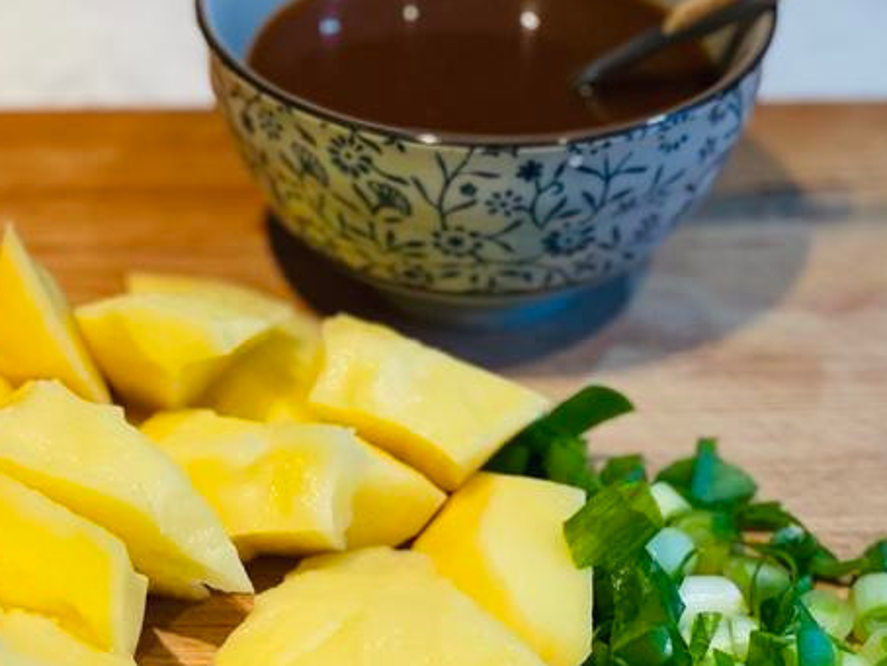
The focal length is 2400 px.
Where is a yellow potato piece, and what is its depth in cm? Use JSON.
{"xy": [92, 483], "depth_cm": 37.2}
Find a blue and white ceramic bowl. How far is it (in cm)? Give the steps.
Pixel: (448, 180)
Opposite edges: (202, 20), (729, 149)
Size in the image = sqrt((729 - 202)**2 + (149 - 20)**2) = 543 px
Actual size ~ 9.8 cm
Depth = focal length * actual size / size in the image = 2400 * 9.8 / 543 = 43.3 cm
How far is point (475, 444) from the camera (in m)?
0.397
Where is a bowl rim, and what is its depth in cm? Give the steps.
Pixel: (465, 137)
Opposite edges: (196, 0), (774, 32)
Size in the image = sqrt((774 - 196)**2 + (32 - 0)**2) = 579 px
Actual size ~ 10.3 cm
Depth = focal length * actual size / size in the image = 2400 * 10.3 / 579 = 42.7 cm
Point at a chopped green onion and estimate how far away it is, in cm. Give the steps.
Pixel: (557, 426)
Opposite edges: (491, 469), (622, 393)
Size in the image = sqrt((622 - 491)**2 + (469 - 393)**2) = 151 px
Actual size ~ 2.6 cm
Depth = focal length * actual size / size in the image = 2400 * 2.6 / 151 = 41.3 cm
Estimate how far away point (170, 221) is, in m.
0.484
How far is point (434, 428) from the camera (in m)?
0.397
